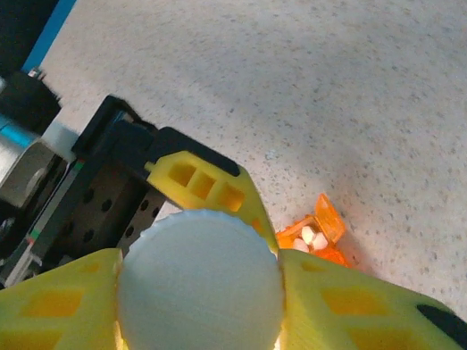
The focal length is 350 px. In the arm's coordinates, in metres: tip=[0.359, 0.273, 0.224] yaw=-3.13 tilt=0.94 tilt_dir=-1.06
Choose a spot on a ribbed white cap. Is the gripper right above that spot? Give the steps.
Ribbed white cap: pixel (199, 283)
Spot straight below the gripper: (201, 269)
Error right in the picture ≈ 0.007 m
Error up in the picture ≈ -0.003 m
Picture right, in the arm's axes = (cos(yaw), sin(yaw)) = (cos(-3.13), sin(-3.13)) = (-1.000, -0.012)
Picture up, in the arm's axes = (-sin(yaw), cos(yaw)) = (0.012, -1.000)
Move = error right · picture right + error up · picture up = 0.007 · (-1.000, -0.012) + (-0.003) · (0.012, -1.000) = (-0.007, 0.003) m
Goal = tip + move = (0.359, 0.273) + (-0.007, 0.003) = (0.352, 0.276) m
Length of the move = √((-0.007)² + 0.003²) = 0.008 m
Lined up (within 0.02 m)? 0.008 < 0.02, so yes
